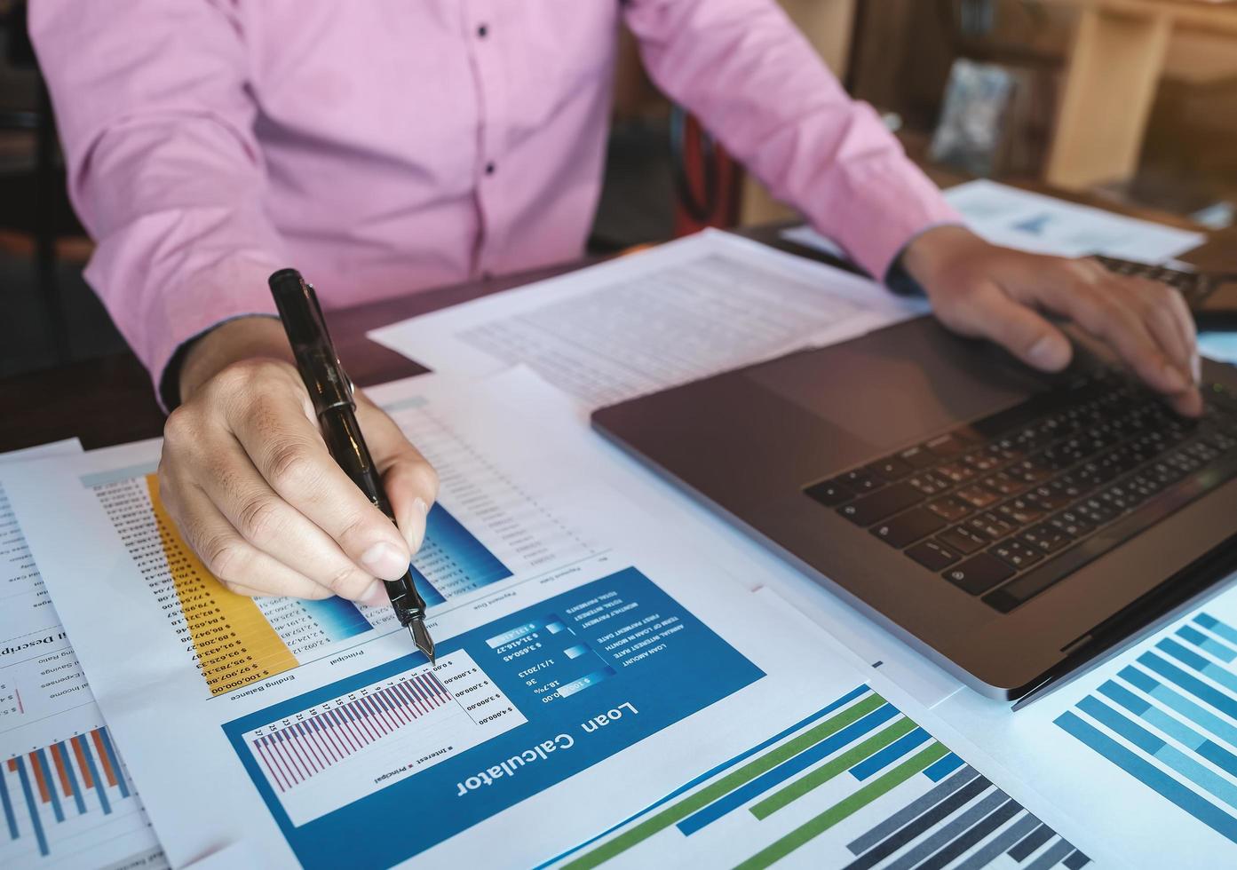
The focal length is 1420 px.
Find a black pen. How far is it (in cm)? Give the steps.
Position in the image: (343, 422)
Edges: (283, 270), (432, 659)
Apparent size = sqrt((432 - 283)**2 + (659 - 270)**2) = 417 px
True size ~ 14.4 cm
Depth = focal length * true size / apparent size = 1420 * 14.4 / 417 = 49.0 cm
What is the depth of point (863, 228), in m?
0.791
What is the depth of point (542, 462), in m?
0.568
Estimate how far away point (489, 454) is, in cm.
57.3
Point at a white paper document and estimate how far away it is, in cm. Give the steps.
Position in the image: (652, 320)
Edges: (374, 339), (915, 302)
Apparent size = sqrt((915 - 374)**2 + (339 - 302)**2) = 542 px
True size ~ 27.5 cm
Depth = focal length * true size / apparent size = 1420 * 27.5 / 542 = 72.0 cm
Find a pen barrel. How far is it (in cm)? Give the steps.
Position in the image: (372, 488)
Edges: (336, 409), (415, 617)
Apparent size = sqrt((415 - 336)**2 + (617 - 409)**2) = 222 px
True size ~ 7.5 cm
Depth = focal length * true size / apparent size = 1420 * 7.5 / 222 = 48.0 cm
